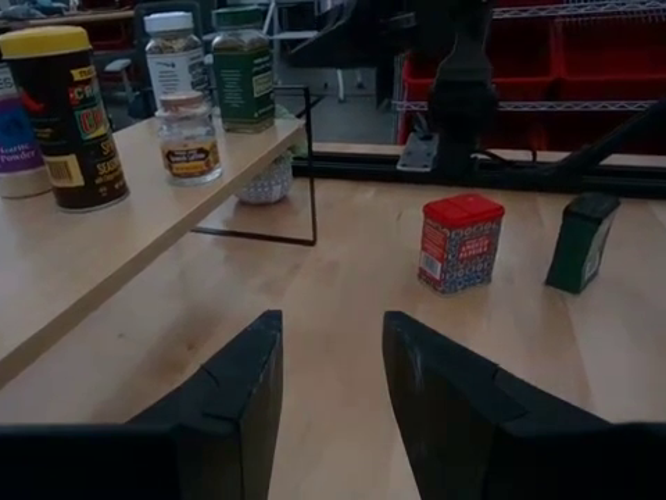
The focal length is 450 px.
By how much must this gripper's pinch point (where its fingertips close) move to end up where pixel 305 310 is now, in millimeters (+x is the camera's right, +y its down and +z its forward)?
(-27, 38, 320)

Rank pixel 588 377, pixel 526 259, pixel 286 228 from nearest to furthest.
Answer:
pixel 588 377
pixel 526 259
pixel 286 228

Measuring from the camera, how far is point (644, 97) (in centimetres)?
171.7

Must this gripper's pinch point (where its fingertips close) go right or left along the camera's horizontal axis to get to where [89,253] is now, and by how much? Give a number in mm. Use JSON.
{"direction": "left", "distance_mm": 135}

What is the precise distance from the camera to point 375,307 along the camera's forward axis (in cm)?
43.0

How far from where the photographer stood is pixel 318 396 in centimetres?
33.8

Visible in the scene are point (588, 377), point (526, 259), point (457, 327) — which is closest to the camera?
point (588, 377)

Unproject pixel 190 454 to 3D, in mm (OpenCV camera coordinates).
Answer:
(-12, 18, 38)

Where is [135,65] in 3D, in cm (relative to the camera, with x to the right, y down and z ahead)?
(-140.7, -130.8, 307.5)

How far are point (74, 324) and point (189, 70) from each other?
0.991 feet

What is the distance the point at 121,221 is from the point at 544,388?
321 millimetres

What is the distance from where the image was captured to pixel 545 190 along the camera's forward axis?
0.648 metres

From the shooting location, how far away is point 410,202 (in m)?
0.636

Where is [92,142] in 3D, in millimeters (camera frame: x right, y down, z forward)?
(-151, -68, 270)

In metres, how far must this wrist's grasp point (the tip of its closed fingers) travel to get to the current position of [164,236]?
0.179

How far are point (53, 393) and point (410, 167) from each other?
53.9cm

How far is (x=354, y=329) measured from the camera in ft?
1.321

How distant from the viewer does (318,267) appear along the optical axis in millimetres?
494

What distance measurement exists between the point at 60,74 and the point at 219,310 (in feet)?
0.822

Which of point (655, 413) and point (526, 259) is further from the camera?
point (526, 259)

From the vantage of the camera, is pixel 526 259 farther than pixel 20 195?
Yes

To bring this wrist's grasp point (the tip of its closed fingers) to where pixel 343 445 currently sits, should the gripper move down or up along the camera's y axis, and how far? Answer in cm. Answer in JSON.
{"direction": "down", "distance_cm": 11.1}

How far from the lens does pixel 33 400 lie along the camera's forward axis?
333 millimetres

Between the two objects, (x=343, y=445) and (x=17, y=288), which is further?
(x=343, y=445)

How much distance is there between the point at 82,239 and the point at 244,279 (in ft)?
0.771

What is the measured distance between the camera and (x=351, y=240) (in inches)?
21.33

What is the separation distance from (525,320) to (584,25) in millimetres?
1870
